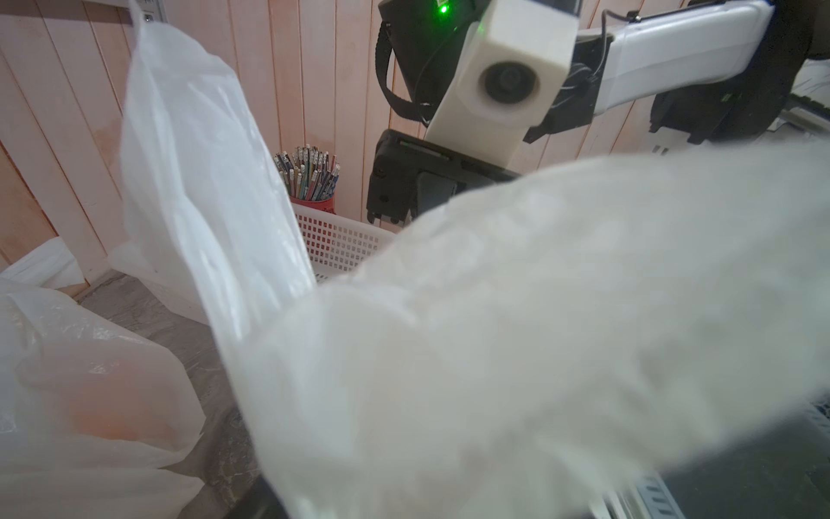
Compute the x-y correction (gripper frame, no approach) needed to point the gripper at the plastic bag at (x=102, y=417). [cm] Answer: 24.7 centimetres left, 12.0 centimetres down
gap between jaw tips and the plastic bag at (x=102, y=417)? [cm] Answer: 29.0 centimetres
